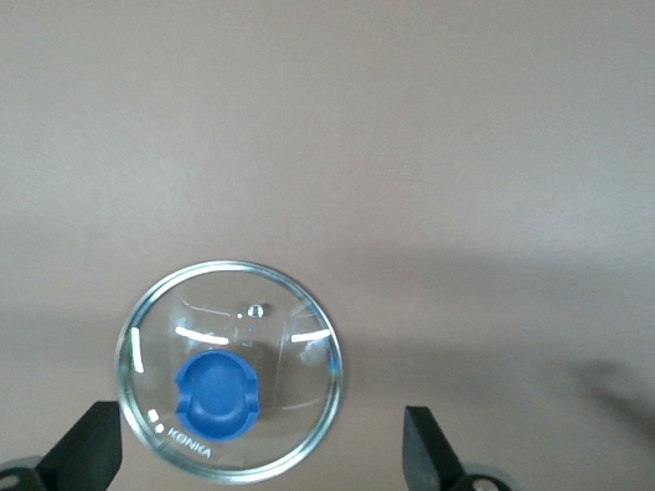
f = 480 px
required lateral move for the lid located at (230, 356): left
lens-to-lid located at (230, 356) distance: 31.2 centimeters
